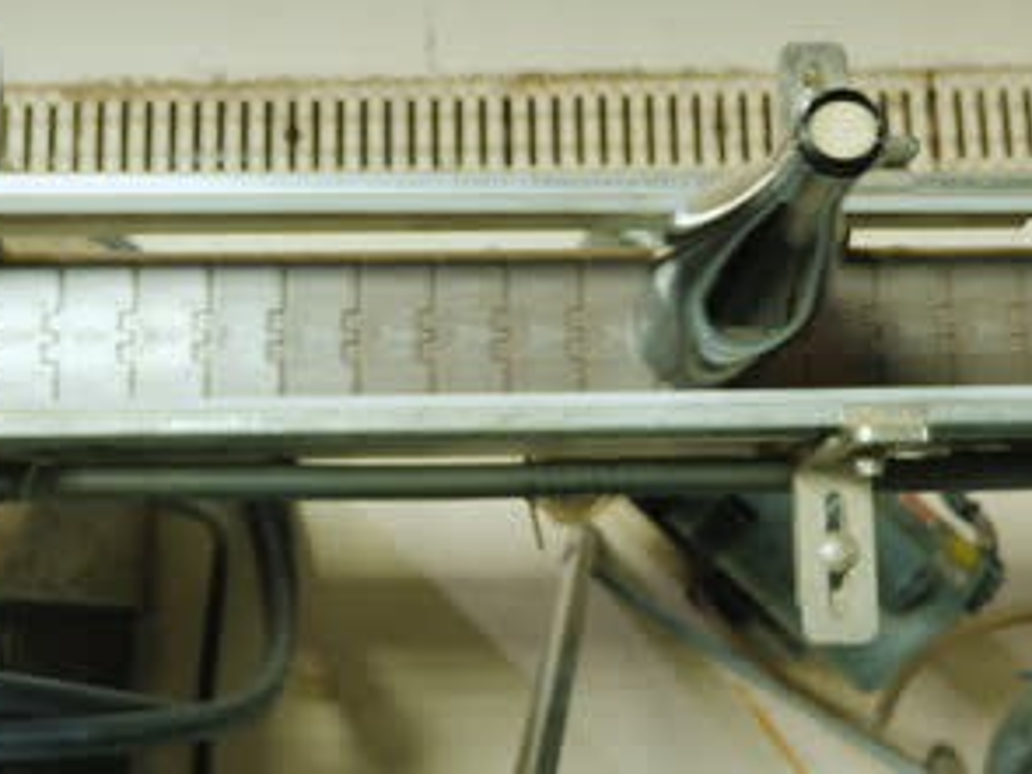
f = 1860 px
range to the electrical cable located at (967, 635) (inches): 46
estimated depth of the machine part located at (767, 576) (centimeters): 112
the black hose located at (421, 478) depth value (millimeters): 952
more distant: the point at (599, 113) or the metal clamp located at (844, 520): point at (599, 113)
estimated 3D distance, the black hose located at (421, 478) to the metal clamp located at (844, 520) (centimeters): 22
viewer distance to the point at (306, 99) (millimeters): 1252
